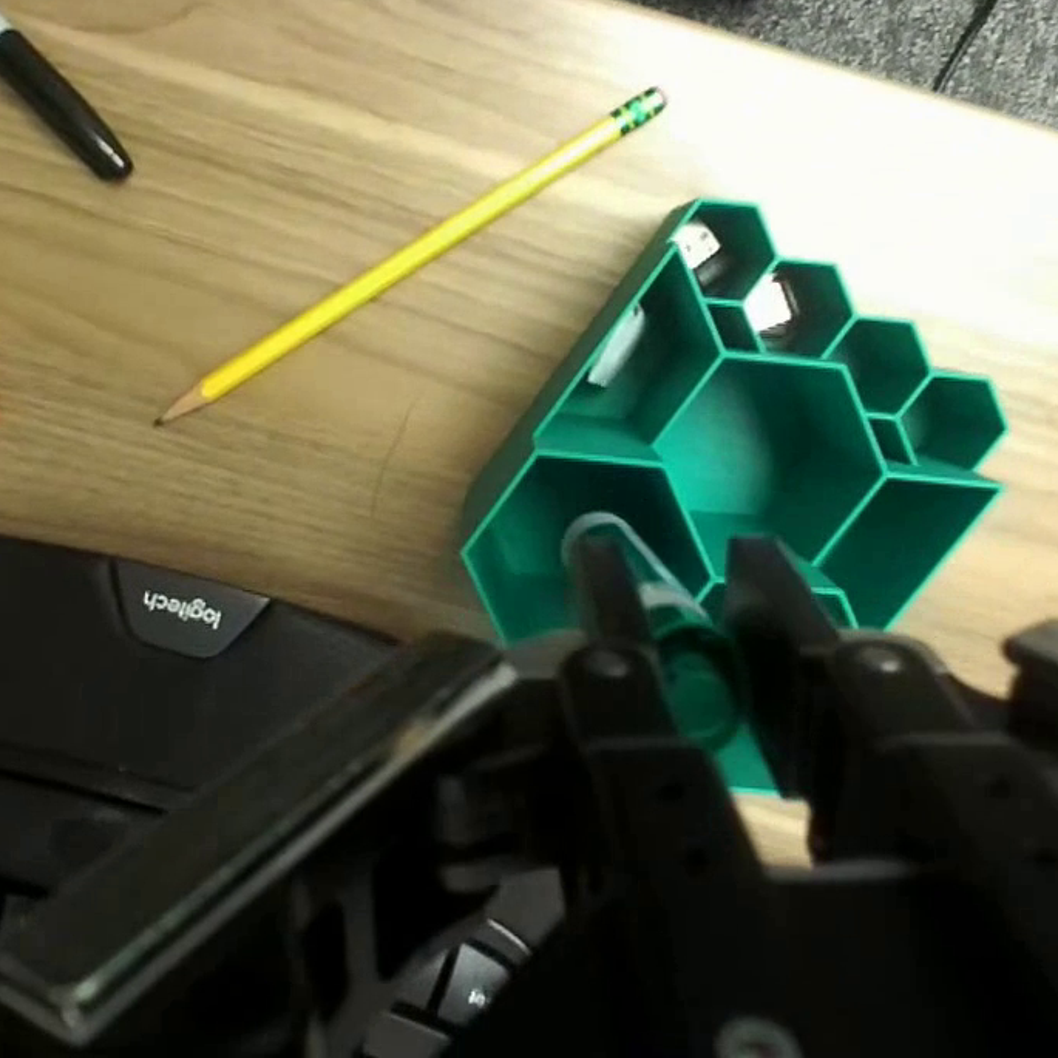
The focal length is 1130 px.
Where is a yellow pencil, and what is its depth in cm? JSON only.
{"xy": [651, 102], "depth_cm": 33.8}
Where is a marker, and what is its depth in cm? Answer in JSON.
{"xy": [94, 152], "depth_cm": 33.6}
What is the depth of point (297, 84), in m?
0.344
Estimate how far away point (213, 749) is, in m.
0.343
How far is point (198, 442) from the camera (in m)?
0.363
